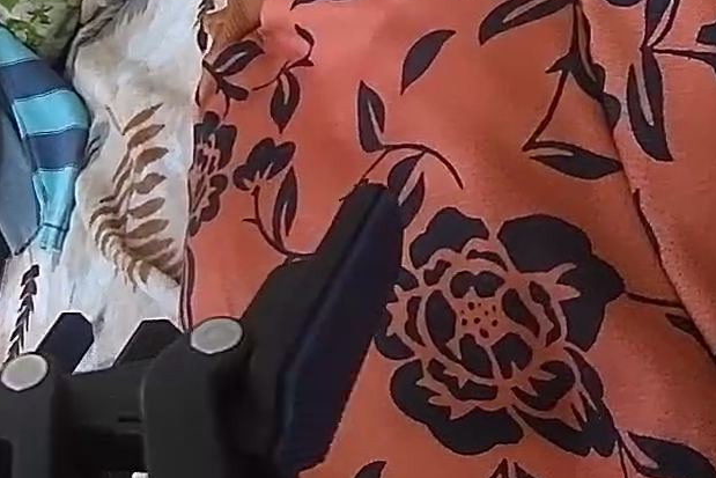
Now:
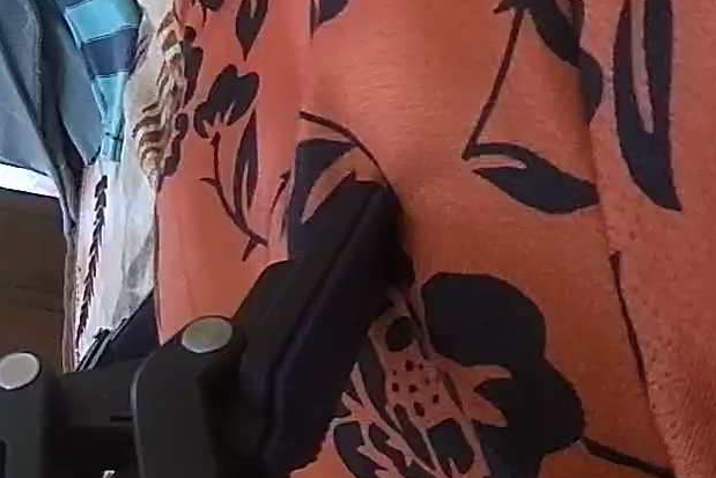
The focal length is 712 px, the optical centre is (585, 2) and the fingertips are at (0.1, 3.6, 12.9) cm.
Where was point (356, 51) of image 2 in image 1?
[441, 98]
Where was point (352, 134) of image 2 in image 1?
[434, 150]
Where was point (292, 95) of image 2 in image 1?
[334, 152]
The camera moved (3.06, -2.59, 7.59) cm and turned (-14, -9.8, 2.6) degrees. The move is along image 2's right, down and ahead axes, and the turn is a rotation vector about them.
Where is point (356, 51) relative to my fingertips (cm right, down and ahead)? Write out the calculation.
Match in image 1: (441, 98)
Lens distortion: small
Corrected for the turn = (441, 98) rotated by (14, 9.8, -2.6) degrees = (566, -74)
Parallax in x = 566 - 356 = 210 px
Pixels from centre = 566 - 585 = -19 px
Depth = (focal length * move right - pixels from centre * move ahead) / parallax = (712 * 3.06 - (-19) * 7.59) / 210 = (2178.72 - (-144.21)) / 210 = 2322.93 / 210 = 11.1 cm
Right of the camera ≈ -3.7 cm
Down from the camera ≈ 0.8 cm
From the fingertips = (right, down, depth) - fingertips = (-3.7, 0.8, 11.1) - (0.1, 3.6, 12.9) = (-3.8, -2.8, -1.8) cm
Between the fingers? no
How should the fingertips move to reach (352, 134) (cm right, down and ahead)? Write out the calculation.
Match in image 1: (434, 150)
Lens distortion: small
Corrected for the turn = (434, 150) rotated by (14, 9.8, -2.6) degrees = (563, -24)
Parallax in x = 563 - 352 = 211 px
Pixels from centre = 563 - 585 = -22 px
Depth = (focal length * move right - pixels from centre * move ahead) / parallax = (712 * 3.06 - (-22) * 7.59) / 211 = (2178.72 - (-166.98)) / 211 = 2345.7 / 211 = 11.1 cm
Right of the camera ≈ -3.8 cm
Down from the camera ≈ 2.2 cm
From the fingertips = (right, down, depth) - fingertips = (-3.8, 2.2, 11.1) - (0.1, 3.6, 12.9) = (-3.9, -1.4, -1.8) cm
Between the fingers? no
